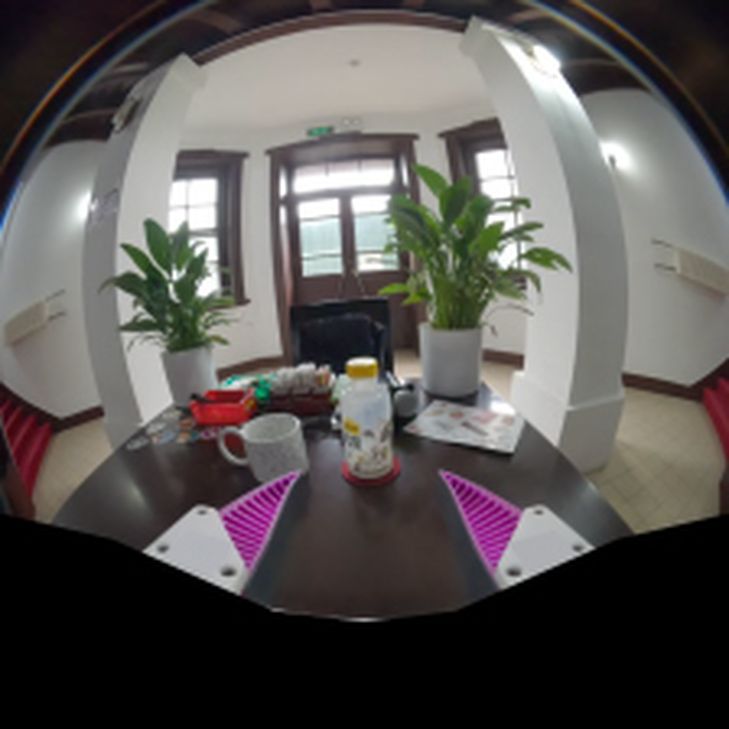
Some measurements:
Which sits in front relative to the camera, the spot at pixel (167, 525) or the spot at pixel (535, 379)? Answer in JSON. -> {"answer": "spot at pixel (167, 525)"}
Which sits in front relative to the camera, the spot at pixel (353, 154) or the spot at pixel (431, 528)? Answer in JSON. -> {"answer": "spot at pixel (431, 528)"}
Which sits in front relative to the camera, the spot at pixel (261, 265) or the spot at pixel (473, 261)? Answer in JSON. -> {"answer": "spot at pixel (473, 261)"}
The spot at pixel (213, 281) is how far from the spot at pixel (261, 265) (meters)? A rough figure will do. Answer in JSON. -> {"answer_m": 0.7}
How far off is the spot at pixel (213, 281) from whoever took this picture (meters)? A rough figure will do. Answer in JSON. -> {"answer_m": 3.0}
